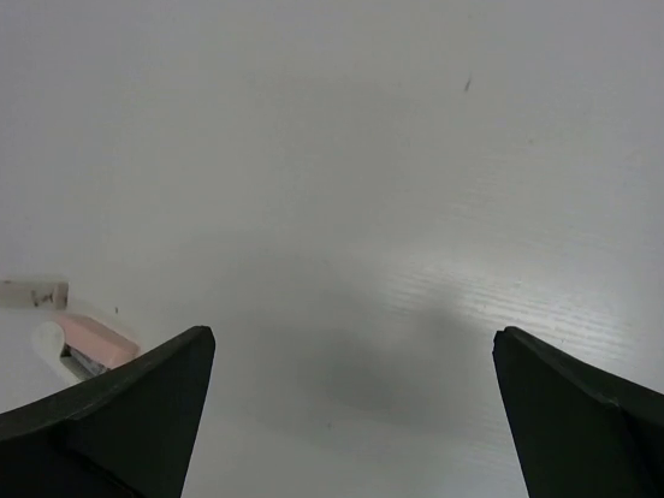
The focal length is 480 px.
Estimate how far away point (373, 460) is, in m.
0.304
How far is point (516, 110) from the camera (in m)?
0.310
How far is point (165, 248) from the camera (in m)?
0.341
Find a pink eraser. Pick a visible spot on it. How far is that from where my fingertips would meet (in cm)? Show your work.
Where the fingertips would meet: pixel (352, 337), depth: about 14.9 cm
Pink eraser: pixel (86, 335), depth: about 31.9 cm
Forward = object depth - fingertip depth = 31.9 - 14.9 = 17.0 cm
Right of the fingertips: about -18.4 cm
Down from the fingertips: about 2.4 cm
Distance = sqrt(forward^2 + right^2 + down^2) = sqrt(17.0^2 + (-18.4)^2 + 2.4^2) = 25.2 cm
